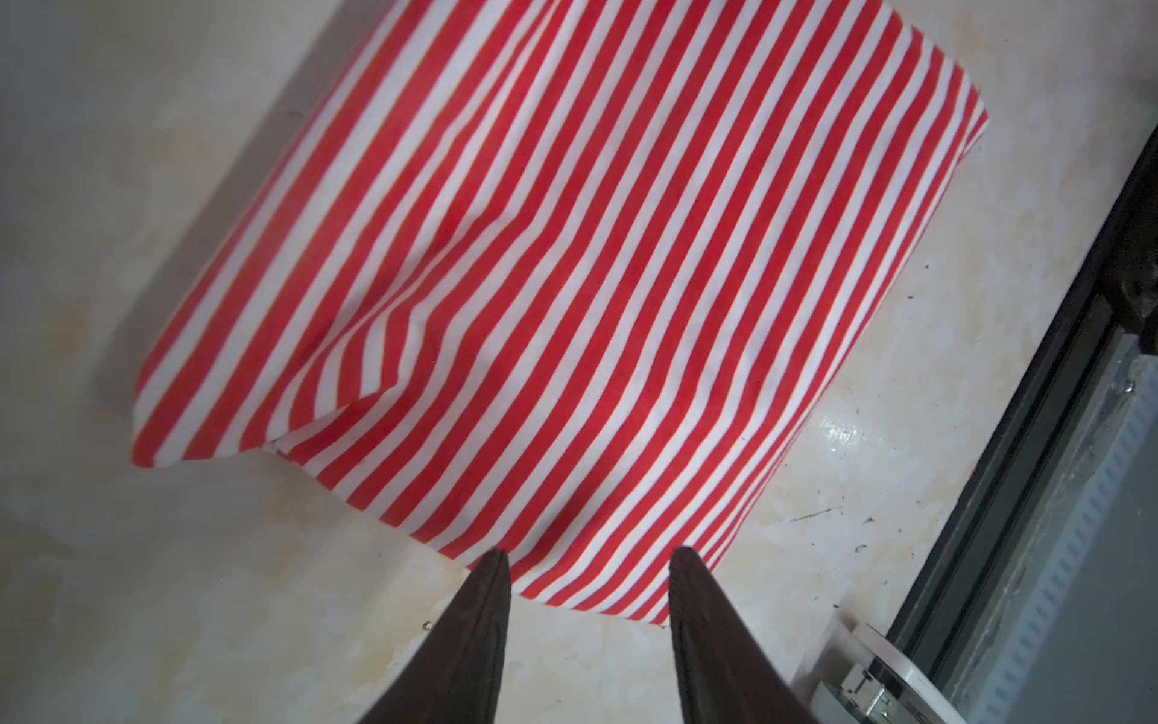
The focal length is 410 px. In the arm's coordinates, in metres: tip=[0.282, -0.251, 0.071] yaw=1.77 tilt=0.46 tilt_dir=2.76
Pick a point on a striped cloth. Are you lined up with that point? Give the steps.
Striped cloth: at (532, 303)
Going straight down, the gripper lands at: (541, 491)
Offset right in the image ~ -0.003 m
Offset up in the image ~ 0.062 m
Image right, in the arm's axes = (cos(yaw), sin(yaw)) = (cos(1.77), sin(1.77)) = (-0.198, 0.980)
Image up, in the arm's axes = (-sin(yaw), cos(yaw)) = (-0.980, -0.198)
Move = offset right * image right + offset up * image up = -0.003 * (-0.198, 0.980) + 0.062 * (-0.980, -0.198) = (-0.060, -0.015) m
New position = tip + move = (0.282, -0.251) + (-0.060, -0.015) = (0.222, -0.266) m
Length of the move = sqrt((-0.060)**2 + (-0.015)**2) = 0.062 m
Lined up (within 0.02 m)? 0.062 >= 0.02, so no
